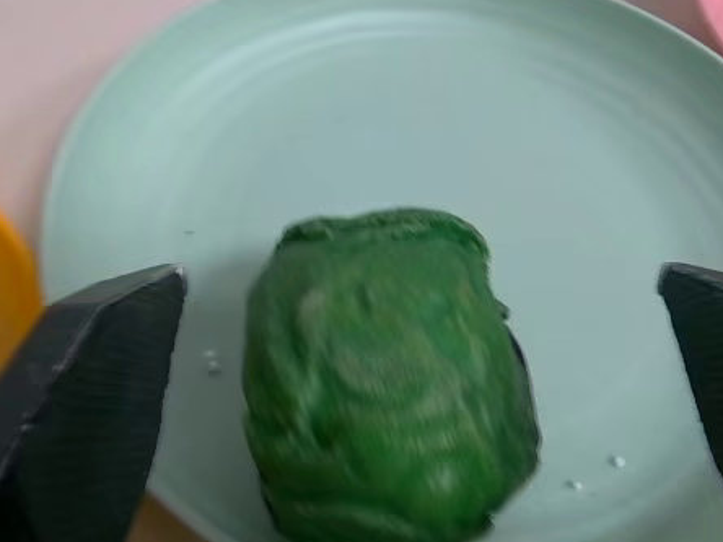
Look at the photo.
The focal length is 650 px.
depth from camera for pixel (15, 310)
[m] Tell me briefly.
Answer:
In this image, the depth of pixel (15, 310) is roughly 0.14 metres.
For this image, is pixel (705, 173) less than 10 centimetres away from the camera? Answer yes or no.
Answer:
no
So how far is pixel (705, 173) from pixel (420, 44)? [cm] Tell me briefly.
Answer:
The real-world distance between pixel (705, 173) and pixel (420, 44) is approximately 10 centimetres.
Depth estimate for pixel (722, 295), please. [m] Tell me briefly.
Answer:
From the viewpoint of this photo, pixel (722, 295) is 0.08 metres away.
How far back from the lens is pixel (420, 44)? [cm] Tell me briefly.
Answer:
Pixel (420, 44) has a depth from the camera of 21 centimetres.
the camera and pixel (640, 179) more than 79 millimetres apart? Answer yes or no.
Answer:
yes
